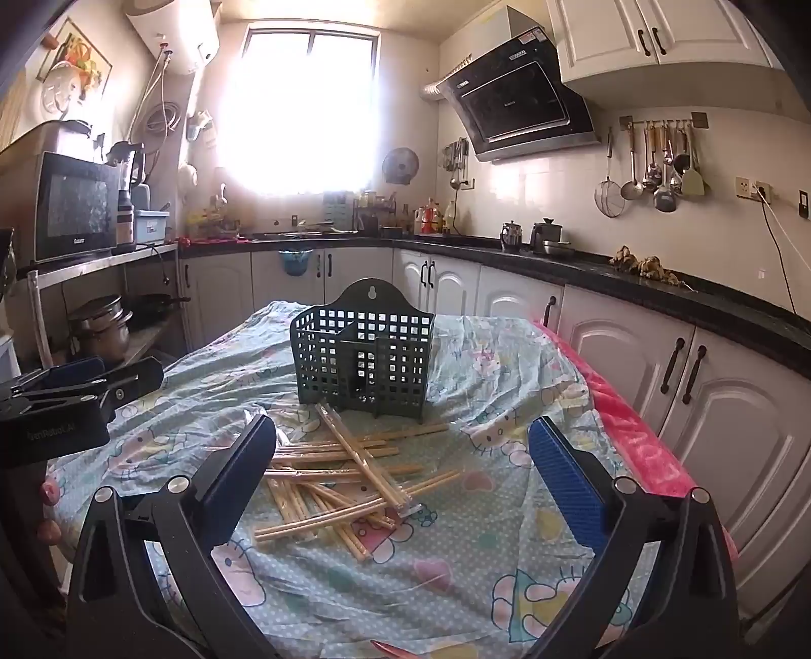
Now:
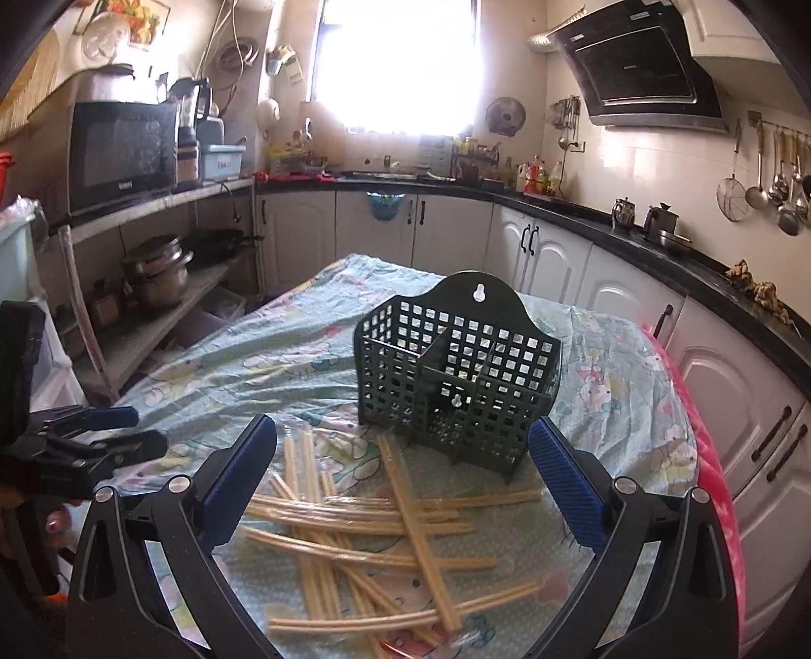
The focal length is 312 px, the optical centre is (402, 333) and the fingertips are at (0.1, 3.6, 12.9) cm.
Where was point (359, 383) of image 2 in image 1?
[296, 369]
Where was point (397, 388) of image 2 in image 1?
[324, 366]
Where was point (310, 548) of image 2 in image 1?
[278, 472]
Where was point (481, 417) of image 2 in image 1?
[387, 381]
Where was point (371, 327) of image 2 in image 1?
[301, 326]
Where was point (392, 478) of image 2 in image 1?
[331, 426]
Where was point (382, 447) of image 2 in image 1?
[320, 411]
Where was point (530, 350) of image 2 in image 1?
[414, 325]
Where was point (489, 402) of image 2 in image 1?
[392, 368]
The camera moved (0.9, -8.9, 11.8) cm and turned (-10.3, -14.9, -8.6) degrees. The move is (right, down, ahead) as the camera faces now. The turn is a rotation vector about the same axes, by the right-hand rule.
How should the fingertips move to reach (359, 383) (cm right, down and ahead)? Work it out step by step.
Same point in image 1: (296, 369)
Lens distortion: small
Without the rotation = (296, 369) rotated by (10.3, 14.9, 8.6) degrees = (381, 303)
Shift in y = 303 − 383 = -80 px
Pixels from centre = 303 − 333 = -30 px
Depth = (focal length × move down − pixels from centre × move ahead) / shift = (312 × (-8.9) − (-30) × 11.8) / (-80) = (-2776.8 − (-354)) / (-80) = -2422.8 / (-80) = 30.3 cm
Right of the camera ≈ -4.3 cm
Down from the camera ≈ 5.0 cm
Offset = (right, down, depth) − fingertips = (-4.3, 5.0, 30.3) − (0.1, 3.6, 12.9) = (-4.4, 1.4, 17.4) cm
Would closing now pinch that exact spot? no
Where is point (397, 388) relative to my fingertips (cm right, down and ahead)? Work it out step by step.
Same point in image 1: (324, 366)
Lens distortion: small
Without the rotation = (324, 366) rotated by (10.3, 14.9, 8.6) degrees = (407, 304)
Shift in y = 304 − 388 = -84 px
Pixels from centre = 304 − 333 = -29 px
Depth = (focal length × move down − pixels from centre × move ahead) / shift = (312 × (-8.9) − (-29) × 11.8) / (-84) = (-2776.8 − (-342.2)) / (-84) = -2434.6 / (-84) = 29.0 cm
Right of the camera = (x − centre x) × depth / focal length = (397 − 402) × 29.0 / 312 = -0.5 cm
Down from the camera = (y − centre y) × depth / focal length = (388 − 333) × 29.0 / 312 = 5.1 cm
Offset = (right, down, depth) − fingertips = (-0.5, 5.1, 29.0) − (0.1, 3.6, 12.9) = (-0.6, 1.5, 16.1) cm
Would closing now pinch that exact spot? no
